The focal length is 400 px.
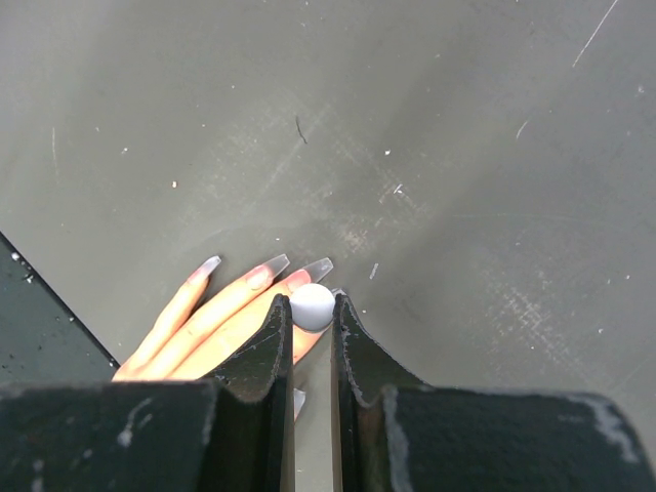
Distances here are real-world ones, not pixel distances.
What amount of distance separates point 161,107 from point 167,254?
0.077 m

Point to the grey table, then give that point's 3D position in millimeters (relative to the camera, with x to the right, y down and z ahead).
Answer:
(461, 154), at (56, -40, 168)

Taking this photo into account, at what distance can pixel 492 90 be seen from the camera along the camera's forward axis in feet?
0.531

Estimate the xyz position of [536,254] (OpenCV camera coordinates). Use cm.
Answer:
(8.6, 0.2, 16.5)

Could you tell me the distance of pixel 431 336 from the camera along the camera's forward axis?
0.181 meters

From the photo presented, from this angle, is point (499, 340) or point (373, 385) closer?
point (373, 385)

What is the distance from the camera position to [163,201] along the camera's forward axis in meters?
0.213

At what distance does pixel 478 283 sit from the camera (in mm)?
173

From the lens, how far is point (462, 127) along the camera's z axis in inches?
6.57

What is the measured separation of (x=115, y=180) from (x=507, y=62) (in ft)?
0.664

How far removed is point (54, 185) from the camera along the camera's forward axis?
23.3 centimetres

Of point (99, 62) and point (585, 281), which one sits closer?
point (585, 281)

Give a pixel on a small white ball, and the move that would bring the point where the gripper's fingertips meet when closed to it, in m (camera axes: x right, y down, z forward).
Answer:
[313, 310], offset (-0.001, -0.001, -0.019)

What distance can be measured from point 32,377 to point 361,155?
0.248 metres

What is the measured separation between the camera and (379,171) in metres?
0.179

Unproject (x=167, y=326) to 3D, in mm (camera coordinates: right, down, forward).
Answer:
(-81, 39, 203)

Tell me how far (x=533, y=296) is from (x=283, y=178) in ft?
0.402

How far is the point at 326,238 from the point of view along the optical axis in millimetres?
190

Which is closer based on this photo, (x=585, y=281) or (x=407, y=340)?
(x=585, y=281)
